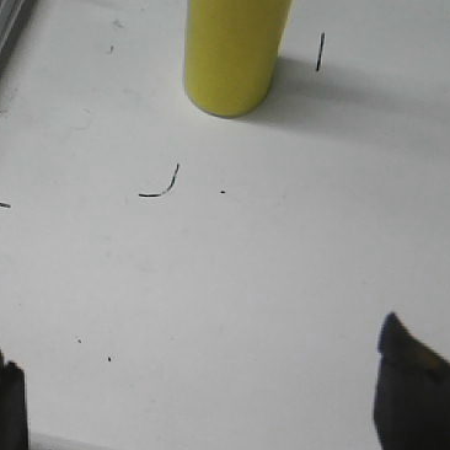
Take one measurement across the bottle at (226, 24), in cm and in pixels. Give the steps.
Physical size: about 6.1 cm
Opposite edges: (188, 22), (283, 29)
Size in the image = sqrt((283 - 188)^2 + (29 - 22)^2) = 95 px
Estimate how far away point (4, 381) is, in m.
0.104
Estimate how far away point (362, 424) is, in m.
0.345
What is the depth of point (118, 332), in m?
0.362
